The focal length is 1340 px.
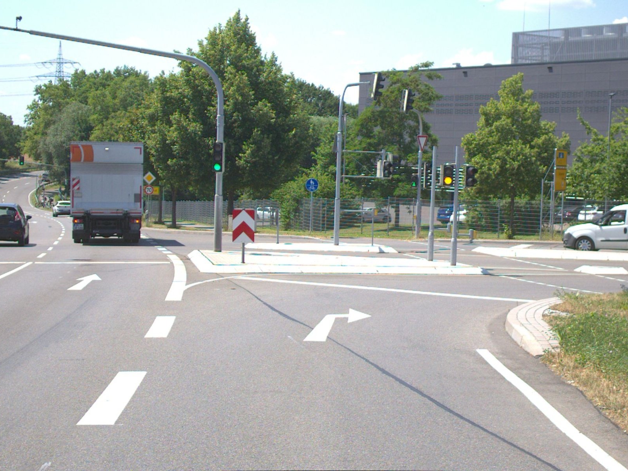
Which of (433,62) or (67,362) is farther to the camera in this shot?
(433,62)

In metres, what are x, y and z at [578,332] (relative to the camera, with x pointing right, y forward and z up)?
(2.67, 13.54, -0.97)

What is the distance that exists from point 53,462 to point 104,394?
2677 mm

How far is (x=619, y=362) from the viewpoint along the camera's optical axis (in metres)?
11.4

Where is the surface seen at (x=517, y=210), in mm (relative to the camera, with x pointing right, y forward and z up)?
(11046, 73094, 1327)

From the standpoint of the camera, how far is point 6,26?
36.2m

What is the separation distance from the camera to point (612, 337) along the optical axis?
41.1 feet

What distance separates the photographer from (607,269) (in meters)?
36.9

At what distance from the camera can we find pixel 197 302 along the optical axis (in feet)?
67.2

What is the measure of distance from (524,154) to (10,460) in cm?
5369

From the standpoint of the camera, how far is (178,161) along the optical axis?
232 ft

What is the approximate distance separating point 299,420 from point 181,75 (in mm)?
62730

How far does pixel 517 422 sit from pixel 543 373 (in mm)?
2682

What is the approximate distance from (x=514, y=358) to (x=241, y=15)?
5988 centimetres

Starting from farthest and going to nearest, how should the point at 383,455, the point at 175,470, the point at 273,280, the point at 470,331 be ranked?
the point at 273,280, the point at 470,331, the point at 383,455, the point at 175,470

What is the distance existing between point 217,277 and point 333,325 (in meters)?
10.6

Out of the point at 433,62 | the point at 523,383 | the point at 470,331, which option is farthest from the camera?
the point at 433,62

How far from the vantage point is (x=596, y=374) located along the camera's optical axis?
38.5ft

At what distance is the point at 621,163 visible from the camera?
65.7 metres

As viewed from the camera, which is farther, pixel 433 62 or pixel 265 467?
pixel 433 62

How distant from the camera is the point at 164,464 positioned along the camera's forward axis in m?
7.98

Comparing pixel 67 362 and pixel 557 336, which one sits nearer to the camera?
pixel 67 362

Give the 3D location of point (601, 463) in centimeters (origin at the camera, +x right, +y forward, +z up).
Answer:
(172, 804, -135)
